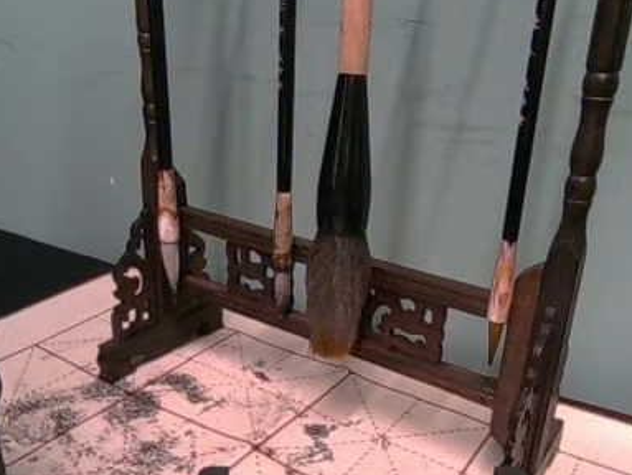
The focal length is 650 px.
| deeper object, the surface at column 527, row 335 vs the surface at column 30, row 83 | surface at column 30, row 83 |
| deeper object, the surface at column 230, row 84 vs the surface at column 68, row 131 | surface at column 68, row 131 |
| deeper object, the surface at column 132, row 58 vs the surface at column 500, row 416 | surface at column 132, row 58 |
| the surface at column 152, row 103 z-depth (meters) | 0.375 |
